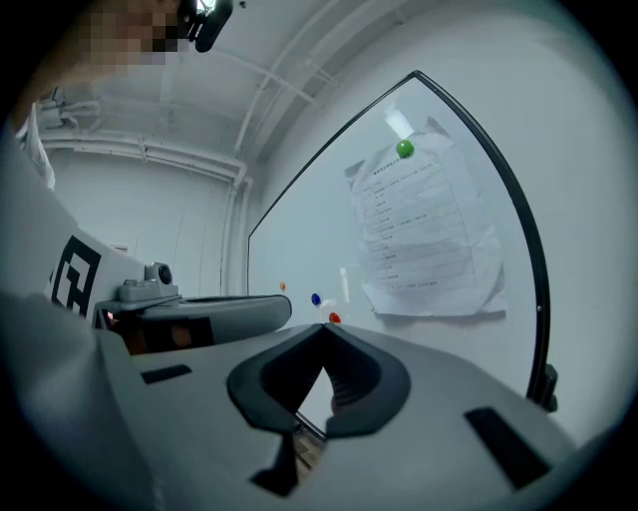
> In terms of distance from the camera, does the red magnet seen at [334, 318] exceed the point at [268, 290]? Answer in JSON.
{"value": false}
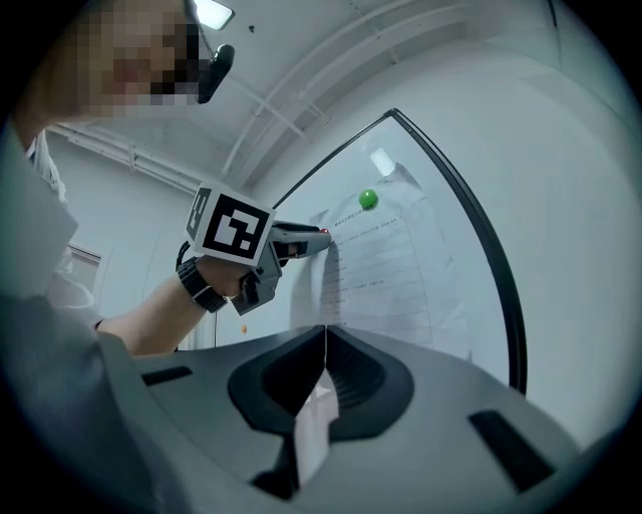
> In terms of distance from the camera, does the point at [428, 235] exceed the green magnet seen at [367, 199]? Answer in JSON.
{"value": false}
